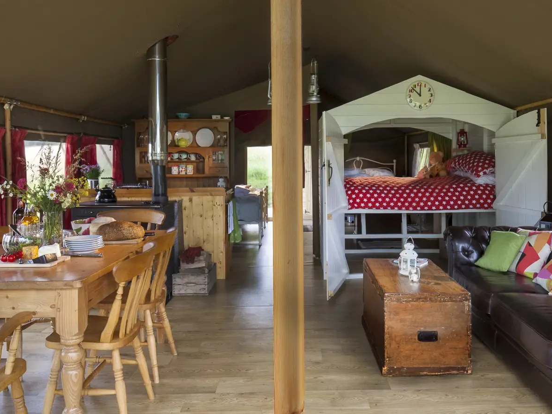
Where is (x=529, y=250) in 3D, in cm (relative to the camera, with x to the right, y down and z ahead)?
(181, 31, 375)

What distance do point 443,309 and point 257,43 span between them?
181 inches

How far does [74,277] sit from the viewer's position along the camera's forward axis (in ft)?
7.13

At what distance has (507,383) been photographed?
2.88 metres

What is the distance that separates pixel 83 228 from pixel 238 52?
4.04 meters

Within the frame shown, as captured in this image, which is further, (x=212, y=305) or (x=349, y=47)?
(x=349, y=47)

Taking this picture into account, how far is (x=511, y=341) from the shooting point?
2943 millimetres

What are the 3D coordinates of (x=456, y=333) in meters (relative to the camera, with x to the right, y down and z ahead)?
(1.01, 0.71, 2.93)

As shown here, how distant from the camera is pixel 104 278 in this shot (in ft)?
8.34

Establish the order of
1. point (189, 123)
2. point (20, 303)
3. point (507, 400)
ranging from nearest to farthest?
point (20, 303) < point (507, 400) < point (189, 123)

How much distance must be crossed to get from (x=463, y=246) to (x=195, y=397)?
8.10 ft

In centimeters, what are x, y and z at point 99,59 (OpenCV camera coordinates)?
(-161, -135, 483)

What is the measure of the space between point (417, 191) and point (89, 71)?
3.60 m

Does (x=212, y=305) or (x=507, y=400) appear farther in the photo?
(x=212, y=305)

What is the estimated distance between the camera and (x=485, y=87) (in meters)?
5.09

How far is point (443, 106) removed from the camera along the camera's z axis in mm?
5175

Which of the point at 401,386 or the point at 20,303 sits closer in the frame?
the point at 20,303

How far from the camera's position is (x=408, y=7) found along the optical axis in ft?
13.9

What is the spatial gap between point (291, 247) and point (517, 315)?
1.72 metres

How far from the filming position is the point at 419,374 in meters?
2.95

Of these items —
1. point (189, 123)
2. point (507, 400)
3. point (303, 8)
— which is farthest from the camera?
point (189, 123)

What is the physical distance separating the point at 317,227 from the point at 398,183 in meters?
1.11

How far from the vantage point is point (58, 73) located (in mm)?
4639
